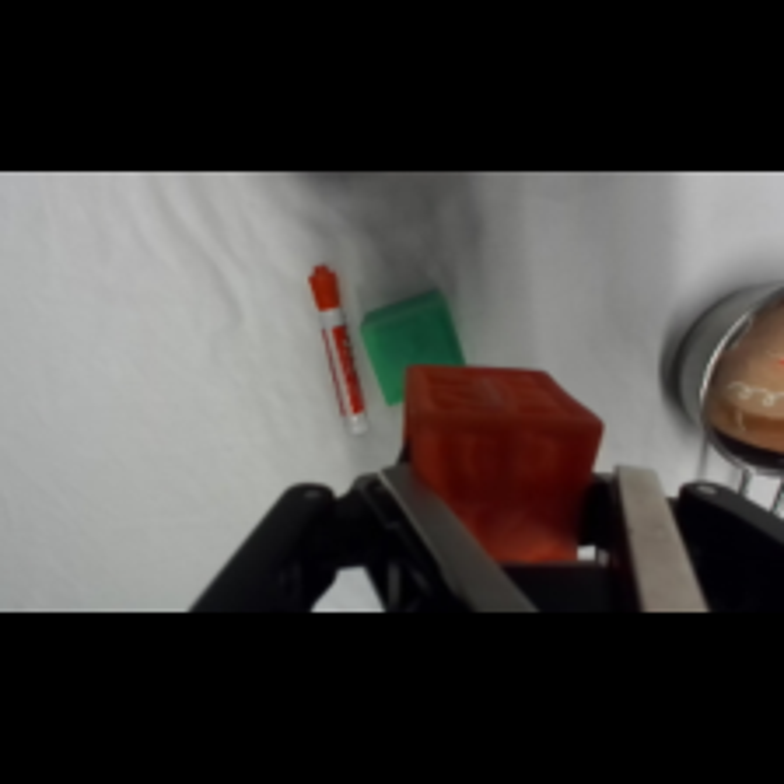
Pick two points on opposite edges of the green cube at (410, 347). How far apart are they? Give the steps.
Actual size ≈ 5.0 cm
Edges: (373, 361), (452, 332)
Size in pixels = √((452 - 373)² + (361 - 332)²) = 84 px
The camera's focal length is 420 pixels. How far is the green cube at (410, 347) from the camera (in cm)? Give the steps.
Distance = focal length × actual size / size in pixels = 420 × 5.0 / 84 = 25.0 cm
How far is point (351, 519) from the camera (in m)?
0.107
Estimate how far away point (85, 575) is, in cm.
37.6
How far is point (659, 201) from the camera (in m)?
0.273
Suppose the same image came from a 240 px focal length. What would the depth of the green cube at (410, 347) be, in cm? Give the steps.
Distance = focal length × actual size / size in pixels = 240 × 5.0 / 84 = 14.3 cm
